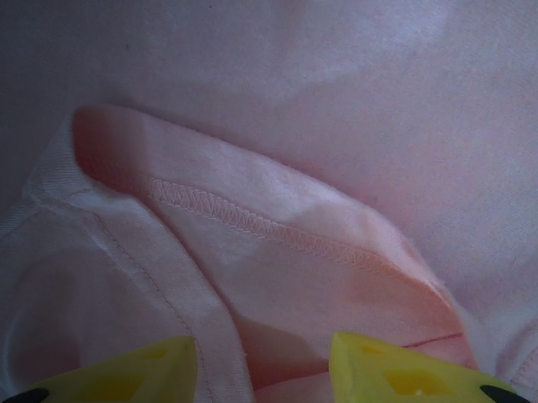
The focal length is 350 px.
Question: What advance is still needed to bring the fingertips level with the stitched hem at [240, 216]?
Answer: 2.5 centimeters.

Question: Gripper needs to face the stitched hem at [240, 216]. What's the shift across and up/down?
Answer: Left: 0.7 centimeters / up: 2.7 centimeters.

